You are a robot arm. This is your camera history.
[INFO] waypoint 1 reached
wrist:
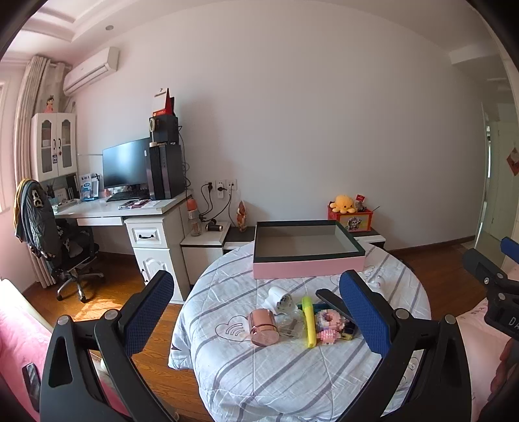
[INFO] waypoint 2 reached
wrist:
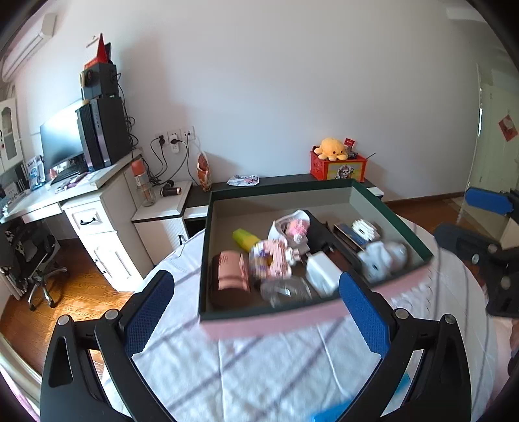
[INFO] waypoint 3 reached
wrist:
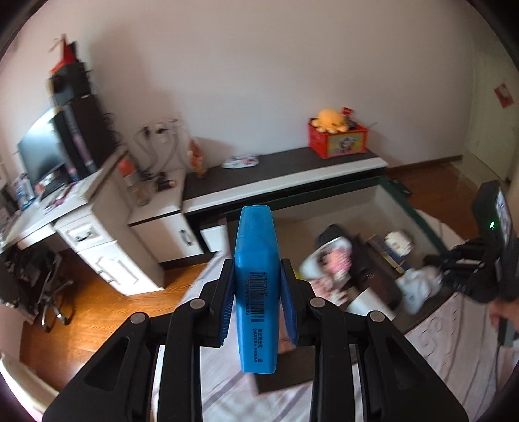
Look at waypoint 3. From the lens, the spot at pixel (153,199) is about 96.3 cm away.
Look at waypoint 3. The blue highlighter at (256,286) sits 10.3 cm from the camera.
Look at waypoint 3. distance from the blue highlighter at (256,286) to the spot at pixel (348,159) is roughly 114.9 cm
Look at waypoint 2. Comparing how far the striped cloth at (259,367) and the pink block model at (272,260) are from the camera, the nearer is the striped cloth.
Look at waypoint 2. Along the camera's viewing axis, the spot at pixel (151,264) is 110.6 cm out.
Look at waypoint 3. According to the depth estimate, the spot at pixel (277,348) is 10.4 cm from the camera.
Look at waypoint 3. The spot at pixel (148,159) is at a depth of 104.6 cm.
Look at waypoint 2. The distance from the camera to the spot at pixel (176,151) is 113.4 cm.
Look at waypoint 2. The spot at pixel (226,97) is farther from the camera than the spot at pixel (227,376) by 87.3 cm.
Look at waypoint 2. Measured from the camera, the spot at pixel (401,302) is 18.6 cm away.
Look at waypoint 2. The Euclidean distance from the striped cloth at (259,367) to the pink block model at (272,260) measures 12.5 cm.
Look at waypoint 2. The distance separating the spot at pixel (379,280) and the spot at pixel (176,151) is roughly 123.2 cm.
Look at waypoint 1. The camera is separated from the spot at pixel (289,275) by 45.6 cm.
